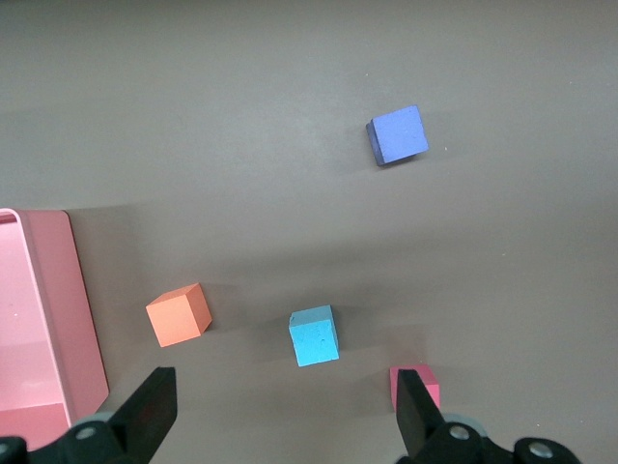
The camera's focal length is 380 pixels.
### The sky-blue block near (312, 326) less wide than 3 centimeters? Return a boolean.
False

### If you stretched a string from the sky-blue block near (312, 326) straight to the orange cube near (179, 314), how long would it be? (in centimetres) No need to be exact.
18

### Please report the distance between the lens and the sky-blue block near (312, 326). (in centimetres) No need to be exact.
50

